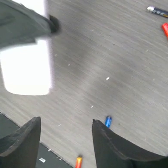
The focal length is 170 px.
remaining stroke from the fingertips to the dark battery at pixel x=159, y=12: 22 cm
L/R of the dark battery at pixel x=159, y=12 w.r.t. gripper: Right
